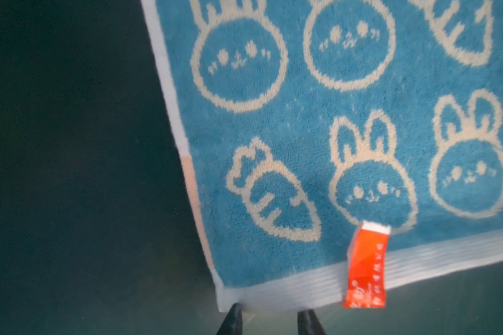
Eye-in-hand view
**After a quarter turn to the right, which edge would the red tag at column 367, row 248 be closer to, the bottom or top?**
Bottom

**Which way should the camera pan to bring the blue rabbit towel at column 349, row 109 to the middle of the frame: right or left?**
Right

**Which side of the image is free of the blue rabbit towel at column 349, row 109, right or left?**
Left

